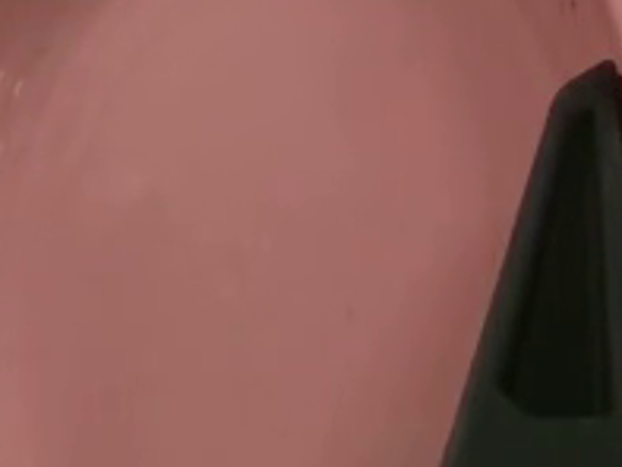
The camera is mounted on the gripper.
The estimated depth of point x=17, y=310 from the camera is 20.0 centimeters.
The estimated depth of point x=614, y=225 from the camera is 8.9 centimeters.
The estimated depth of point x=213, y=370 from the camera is 17.6 centimeters.
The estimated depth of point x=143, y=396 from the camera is 18.4 centimeters.
